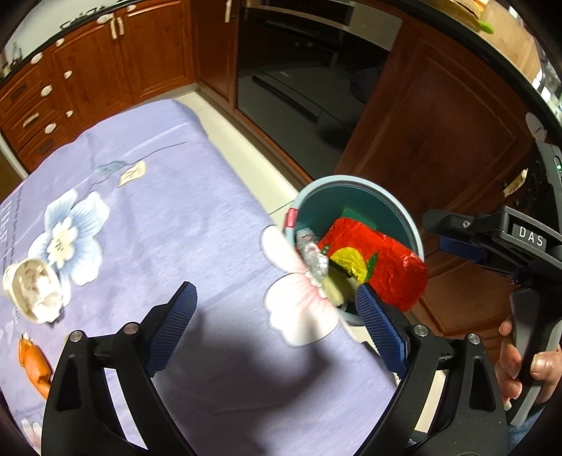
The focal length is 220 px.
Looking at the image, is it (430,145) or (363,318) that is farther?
(430,145)

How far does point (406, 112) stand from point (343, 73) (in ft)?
0.60

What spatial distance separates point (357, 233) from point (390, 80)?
1.087ft

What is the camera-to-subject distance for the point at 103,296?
0.16 m

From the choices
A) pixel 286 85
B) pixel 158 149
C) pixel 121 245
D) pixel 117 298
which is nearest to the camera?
pixel 117 298

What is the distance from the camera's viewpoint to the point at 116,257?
7.00 inches

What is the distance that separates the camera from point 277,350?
6.36 inches

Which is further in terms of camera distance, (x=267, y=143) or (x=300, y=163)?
(x=267, y=143)

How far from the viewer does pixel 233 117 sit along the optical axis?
3.440ft

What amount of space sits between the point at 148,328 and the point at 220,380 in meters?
0.12

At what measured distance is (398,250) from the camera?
0.855 feet

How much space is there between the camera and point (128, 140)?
0.25 meters

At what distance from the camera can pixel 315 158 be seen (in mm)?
679

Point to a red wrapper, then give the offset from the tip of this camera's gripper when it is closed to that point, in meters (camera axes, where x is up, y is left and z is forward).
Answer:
(379, 259), offset (-0.010, -0.148, 0.147)

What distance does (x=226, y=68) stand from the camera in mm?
757

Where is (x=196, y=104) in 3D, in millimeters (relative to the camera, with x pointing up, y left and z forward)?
(746, 472, 1092)

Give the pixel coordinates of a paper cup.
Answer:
(33, 291)

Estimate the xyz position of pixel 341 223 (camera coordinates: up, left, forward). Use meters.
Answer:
(0.007, -0.115, 0.363)

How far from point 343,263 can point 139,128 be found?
39.3 cm
